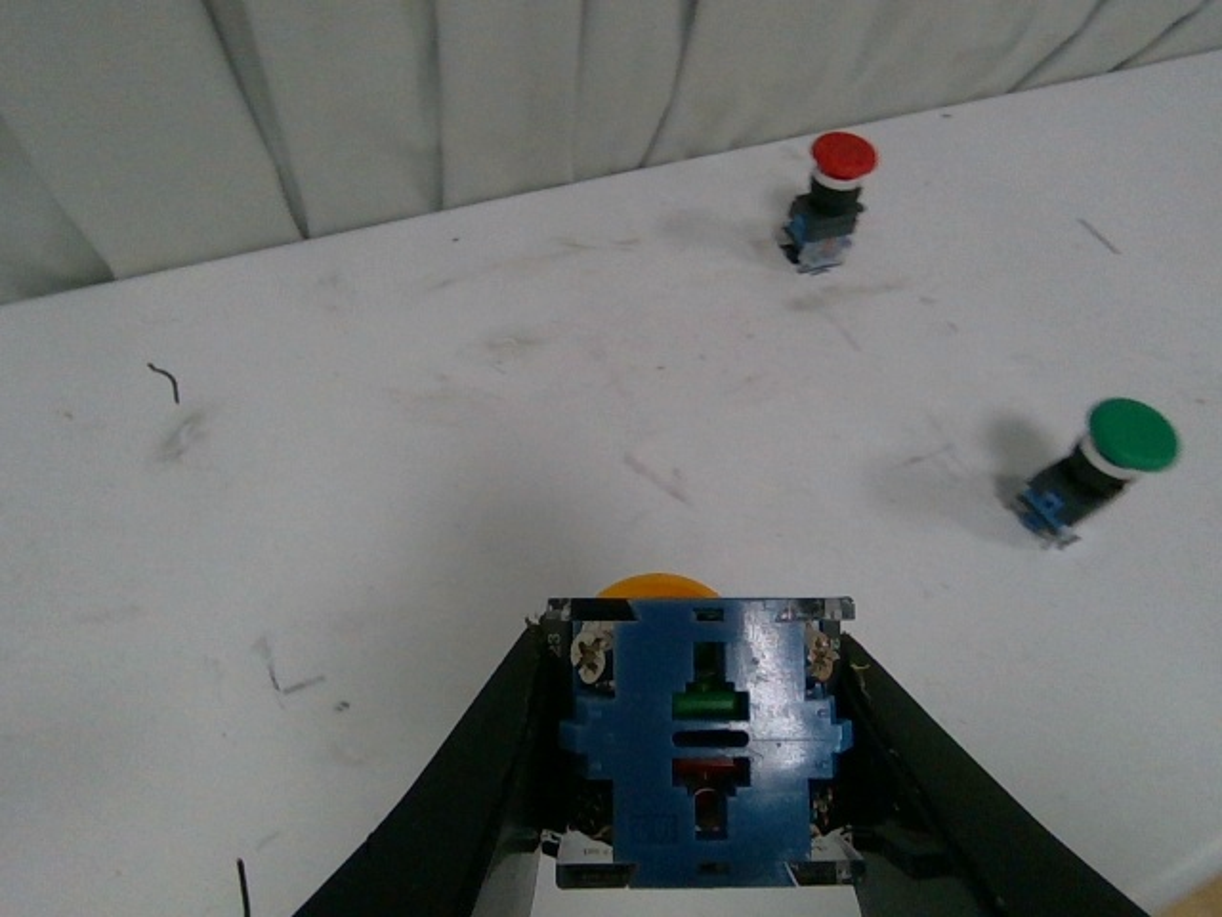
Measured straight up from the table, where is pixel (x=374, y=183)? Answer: approx. 3.5 centimetres
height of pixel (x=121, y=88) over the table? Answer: approx. 12.3 centimetres
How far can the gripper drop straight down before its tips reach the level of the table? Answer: approx. 22.3 centimetres
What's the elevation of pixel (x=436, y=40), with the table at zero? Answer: approx. 12.1 centimetres
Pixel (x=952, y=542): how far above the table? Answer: approx. 0.0 centimetres
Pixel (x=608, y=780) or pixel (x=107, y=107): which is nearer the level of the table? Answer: pixel (x=107, y=107)
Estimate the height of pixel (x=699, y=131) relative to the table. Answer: approx. 2.4 centimetres
